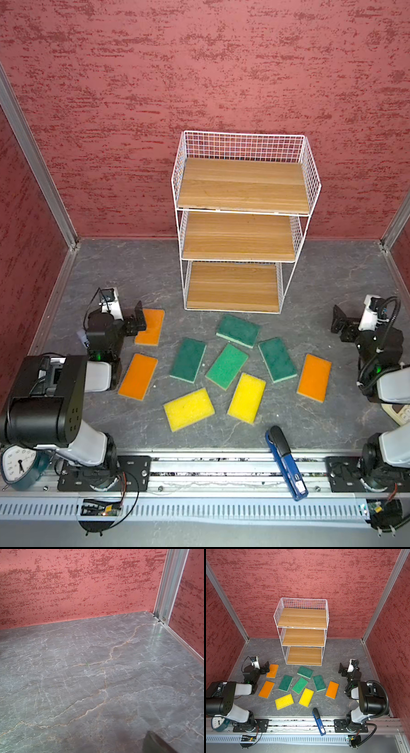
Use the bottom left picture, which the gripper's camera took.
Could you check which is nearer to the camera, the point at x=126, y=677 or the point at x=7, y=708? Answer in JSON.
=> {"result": "point at x=7, y=708"}
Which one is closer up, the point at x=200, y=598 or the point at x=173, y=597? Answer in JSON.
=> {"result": "point at x=200, y=598"}
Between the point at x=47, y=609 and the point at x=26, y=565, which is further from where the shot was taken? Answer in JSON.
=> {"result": "point at x=47, y=609"}
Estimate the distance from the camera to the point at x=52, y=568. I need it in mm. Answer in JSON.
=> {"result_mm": 378}
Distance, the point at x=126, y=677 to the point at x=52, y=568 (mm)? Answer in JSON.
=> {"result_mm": 306}
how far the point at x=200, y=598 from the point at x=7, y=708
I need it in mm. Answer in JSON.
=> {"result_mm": 441}
